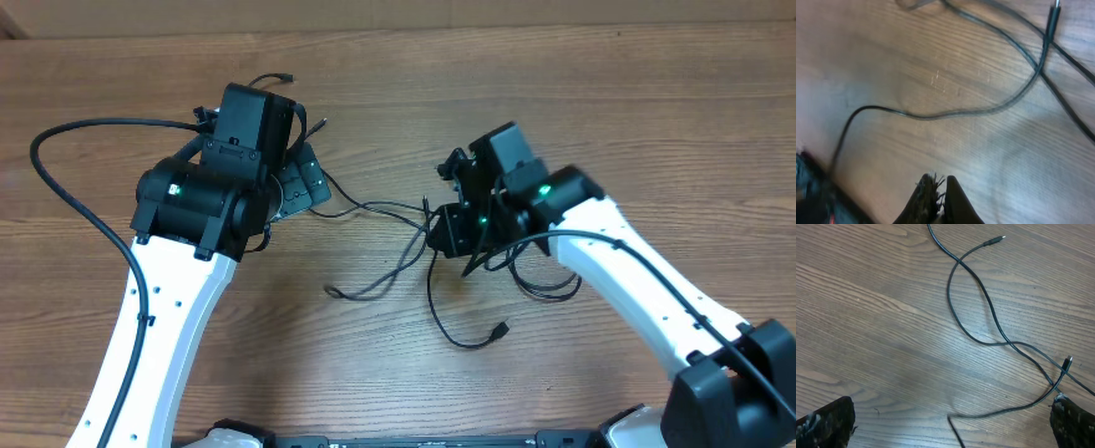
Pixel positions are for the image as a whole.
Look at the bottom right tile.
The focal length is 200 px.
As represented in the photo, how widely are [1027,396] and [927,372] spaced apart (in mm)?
186

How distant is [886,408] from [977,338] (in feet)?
0.648

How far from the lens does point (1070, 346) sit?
366 mm

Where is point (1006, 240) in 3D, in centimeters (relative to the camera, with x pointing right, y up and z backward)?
(11.3, 17.7, -37.1)

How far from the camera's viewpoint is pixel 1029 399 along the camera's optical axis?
1.173 feet

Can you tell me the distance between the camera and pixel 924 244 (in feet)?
1.194

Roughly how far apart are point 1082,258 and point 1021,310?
0.538ft

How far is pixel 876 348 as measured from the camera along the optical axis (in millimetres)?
351

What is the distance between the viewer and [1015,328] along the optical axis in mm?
363

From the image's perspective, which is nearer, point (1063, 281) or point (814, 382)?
point (814, 382)

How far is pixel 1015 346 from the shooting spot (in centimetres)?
36.1

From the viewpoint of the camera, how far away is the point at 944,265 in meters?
0.364

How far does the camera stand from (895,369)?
350 millimetres

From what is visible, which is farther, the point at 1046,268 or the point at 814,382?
the point at 1046,268

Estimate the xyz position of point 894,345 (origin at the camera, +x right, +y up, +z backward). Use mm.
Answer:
(-88, -17, -352)

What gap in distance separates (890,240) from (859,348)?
19.8cm
